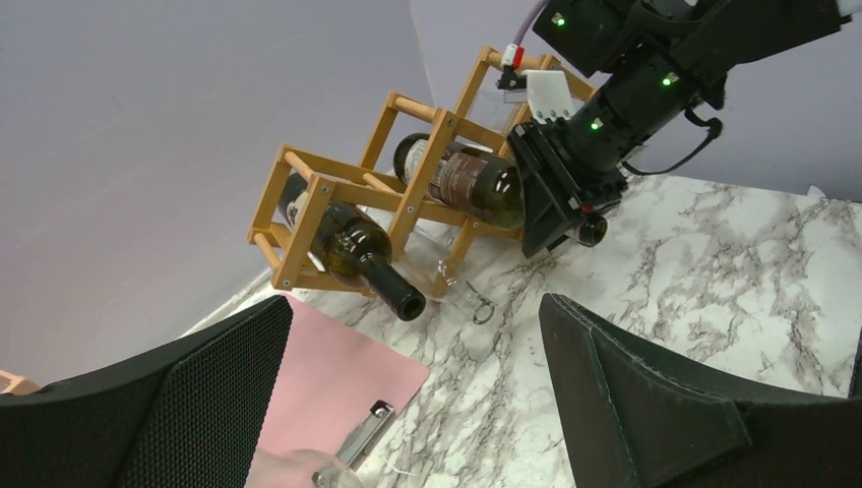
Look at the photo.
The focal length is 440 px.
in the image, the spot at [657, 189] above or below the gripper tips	above
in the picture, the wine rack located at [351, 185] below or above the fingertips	above
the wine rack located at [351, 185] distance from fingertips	31.9 cm
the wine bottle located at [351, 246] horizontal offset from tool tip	7.4 cm left
